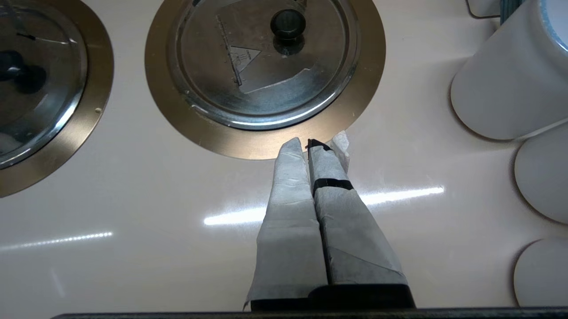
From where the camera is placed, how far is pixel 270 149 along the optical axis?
32.6 centimetres

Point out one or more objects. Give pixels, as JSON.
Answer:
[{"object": "lid", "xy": [266, 89]}]
